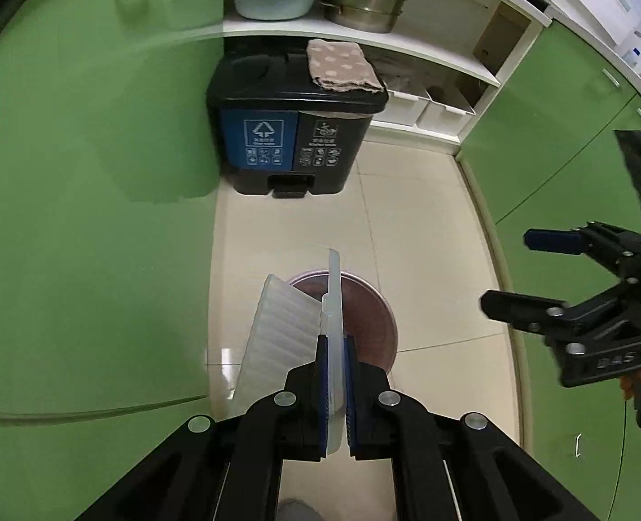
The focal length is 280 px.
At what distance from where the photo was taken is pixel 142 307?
28.0 cm

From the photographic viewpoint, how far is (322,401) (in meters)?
0.074

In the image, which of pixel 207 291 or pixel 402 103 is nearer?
pixel 207 291

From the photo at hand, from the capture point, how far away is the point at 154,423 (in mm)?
253

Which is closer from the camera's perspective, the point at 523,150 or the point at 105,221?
the point at 105,221

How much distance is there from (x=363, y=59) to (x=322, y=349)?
721mm

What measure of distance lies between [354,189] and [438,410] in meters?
0.726

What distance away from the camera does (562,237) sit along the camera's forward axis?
0.148 metres

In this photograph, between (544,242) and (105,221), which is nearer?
(544,242)

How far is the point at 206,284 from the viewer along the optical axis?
64.5cm

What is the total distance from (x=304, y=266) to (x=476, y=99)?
0.947 meters

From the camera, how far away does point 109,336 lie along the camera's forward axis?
0.652 ft

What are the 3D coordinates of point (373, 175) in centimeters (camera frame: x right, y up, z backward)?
(18.1, 29.7, -92.3)

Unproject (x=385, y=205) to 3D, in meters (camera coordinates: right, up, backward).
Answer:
(0.210, 0.180, -0.875)

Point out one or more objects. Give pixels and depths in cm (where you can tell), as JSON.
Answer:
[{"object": "steel pot", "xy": [363, 4]}, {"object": "pink waste bin", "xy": [377, 327], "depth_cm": 44.9}, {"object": "clear plastic food container", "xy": [283, 327]}]

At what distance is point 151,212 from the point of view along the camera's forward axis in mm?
313

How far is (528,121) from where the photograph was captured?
60.5cm

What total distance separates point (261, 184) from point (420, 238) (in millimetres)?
520
